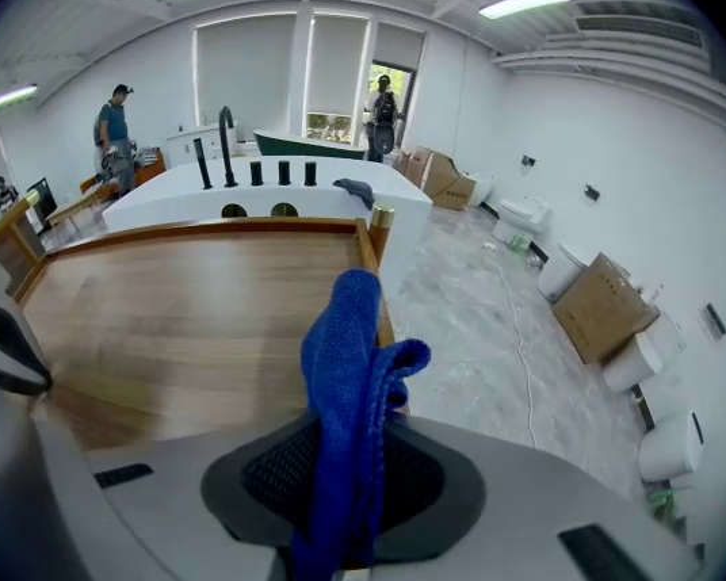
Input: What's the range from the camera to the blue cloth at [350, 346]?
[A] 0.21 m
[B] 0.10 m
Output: [B] 0.10 m
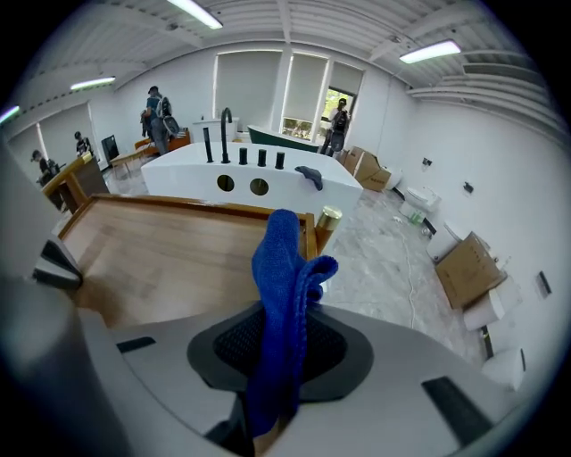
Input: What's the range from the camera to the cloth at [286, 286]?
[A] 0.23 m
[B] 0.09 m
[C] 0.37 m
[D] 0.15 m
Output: [B] 0.09 m
